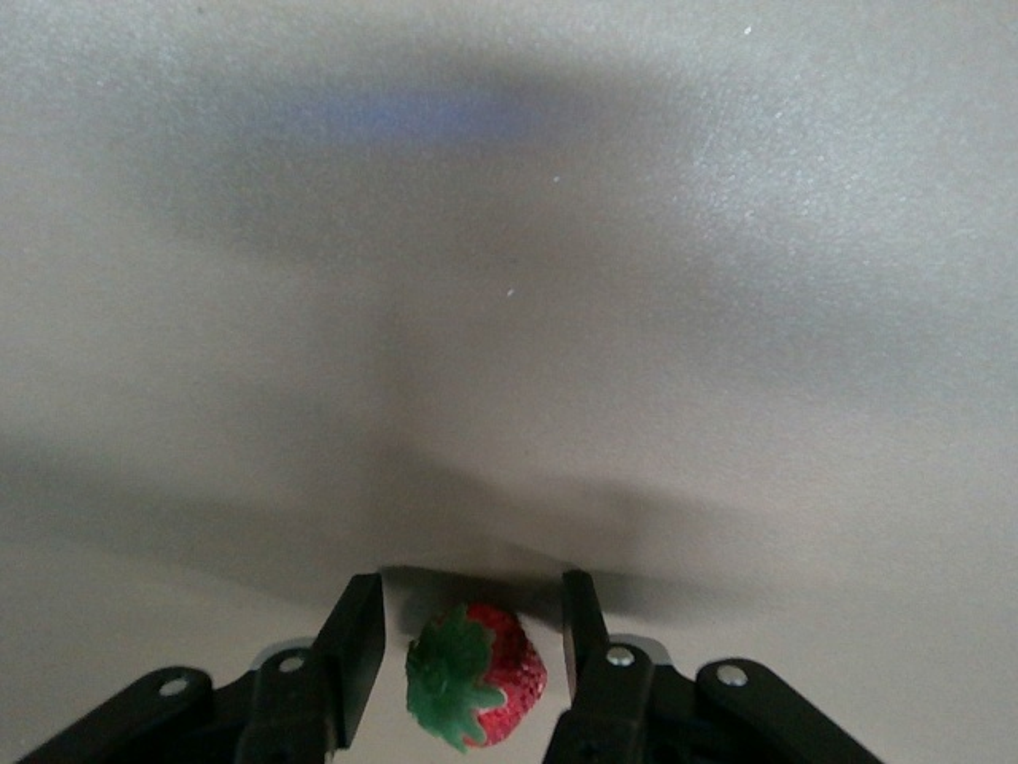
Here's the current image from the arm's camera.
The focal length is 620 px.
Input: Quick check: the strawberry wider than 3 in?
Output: no
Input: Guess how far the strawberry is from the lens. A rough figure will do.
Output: 5 in
